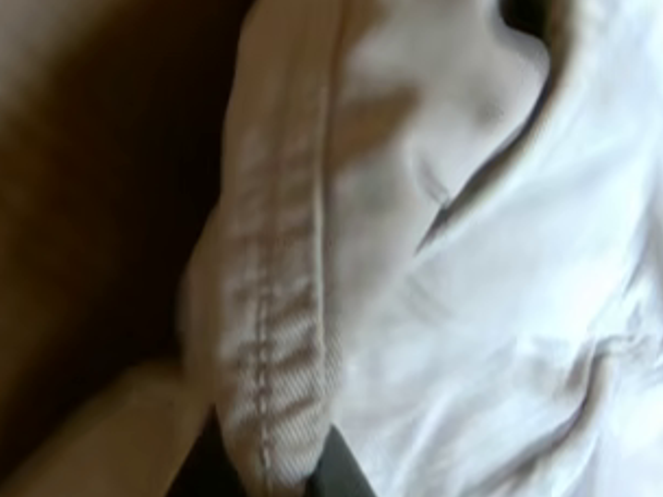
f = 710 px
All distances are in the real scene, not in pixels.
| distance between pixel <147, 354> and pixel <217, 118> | 6.1 cm |
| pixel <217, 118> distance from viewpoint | 17.6 cm |
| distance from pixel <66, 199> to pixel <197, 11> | 5.5 cm |
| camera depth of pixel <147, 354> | 17.5 cm |
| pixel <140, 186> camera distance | 16.6 cm |
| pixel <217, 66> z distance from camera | 17.3 cm |
